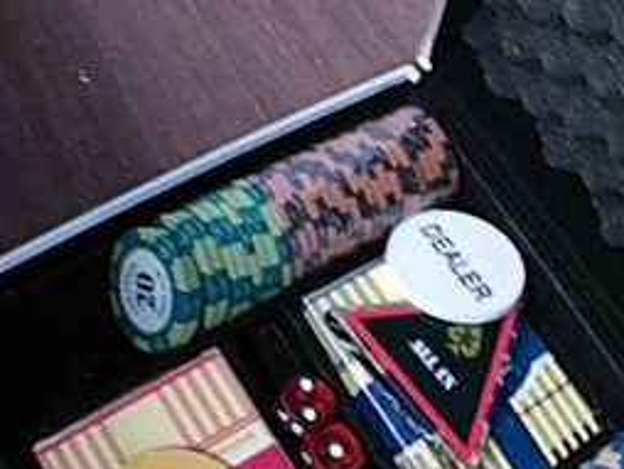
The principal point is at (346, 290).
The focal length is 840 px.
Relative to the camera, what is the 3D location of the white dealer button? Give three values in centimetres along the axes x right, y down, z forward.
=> (3.7, -0.8, 27.3)
